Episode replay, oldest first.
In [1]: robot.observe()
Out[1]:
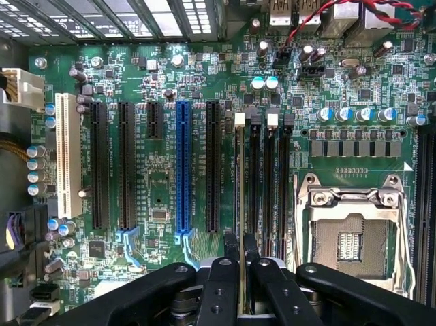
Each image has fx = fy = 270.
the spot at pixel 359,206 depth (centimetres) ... 18
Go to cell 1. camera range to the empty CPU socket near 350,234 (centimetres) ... 18
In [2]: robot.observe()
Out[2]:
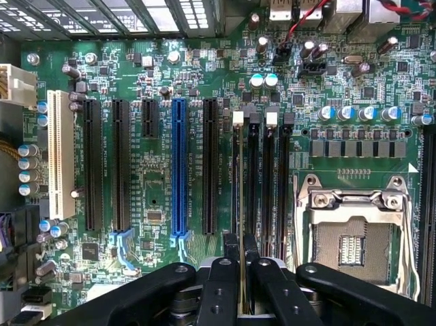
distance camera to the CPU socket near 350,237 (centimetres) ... 18
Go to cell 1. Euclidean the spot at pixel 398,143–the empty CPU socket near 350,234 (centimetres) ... 7
